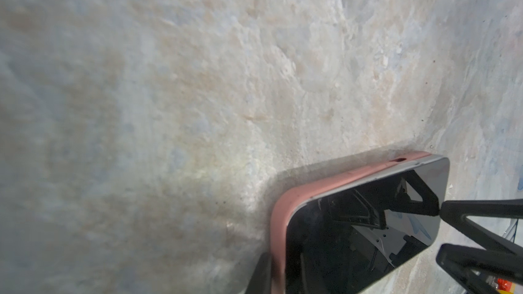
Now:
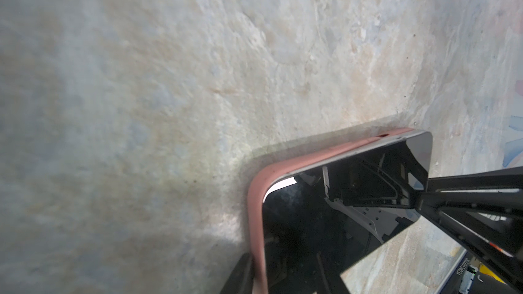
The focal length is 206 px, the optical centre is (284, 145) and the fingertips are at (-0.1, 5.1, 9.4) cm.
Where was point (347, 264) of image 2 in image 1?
[361, 286]
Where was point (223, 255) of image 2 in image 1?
[244, 273]
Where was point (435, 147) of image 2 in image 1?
[451, 171]
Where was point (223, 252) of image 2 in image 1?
[244, 270]
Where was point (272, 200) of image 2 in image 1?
[296, 223]
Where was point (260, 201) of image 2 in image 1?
[284, 224]
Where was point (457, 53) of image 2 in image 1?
[475, 77]
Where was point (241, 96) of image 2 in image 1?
[271, 122]
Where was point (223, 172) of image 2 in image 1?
[249, 194]
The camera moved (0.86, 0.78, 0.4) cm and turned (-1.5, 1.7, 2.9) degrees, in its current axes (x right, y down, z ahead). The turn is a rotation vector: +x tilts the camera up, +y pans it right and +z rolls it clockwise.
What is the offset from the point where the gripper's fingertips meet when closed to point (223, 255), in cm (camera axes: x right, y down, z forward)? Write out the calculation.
In image 1: (244, 273)
Lens distortion: small
Without the rotation = (244, 273) rotated by (1.5, -1.7, -2.9) degrees = (245, 268)
Disparity in x = 245 - 223 = 22 px
Pixels from centre = 245 - 284 = -39 px
Depth = (focal length * move right - pixels from centre * move ahead) / disparity = (206 * 0.86 - (-39) * 0.4) / 22 = (177.16 - (-15.6)) / 22 = 192.76 / 22 = 8.8 cm
Right of the camera ≈ -2.6 cm
Down from the camera ≈ 4.4 cm
From the fingertips = (right, down, depth) - fingertips = (-2.6, 4.4, 8.8) - (-0.1, 5.1, 9.4) = (-2.5, -0.7, -0.6) cm
Is that point where the fingertips would close? maybe
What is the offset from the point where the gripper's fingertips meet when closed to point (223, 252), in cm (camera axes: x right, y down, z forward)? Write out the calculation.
In image 1: (244, 270)
Lens distortion: small
Without the rotation = (244, 270) rotated by (1.5, -1.7, -2.9) degrees = (244, 265)
Disparity in x = 244 - 223 = 21 px
Pixels from centre = 244 - 284 = -40 px
Depth = (focal length * move right - pixels from centre * move ahead) / disparity = (206 * 0.86 - (-40) * 0.4) / 21 = (177.16 - (-16)) / 21 = 193.16 / 21 = 9.2 cm
Right of the camera ≈ -2.7 cm
Down from the camera ≈ 4.5 cm
From the fingertips = (right, down, depth) - fingertips = (-2.7, 4.5, 9.2) - (-0.1, 5.1, 9.4) = (-2.6, -0.6, -0.2) cm
Is that point where the fingertips would close? maybe
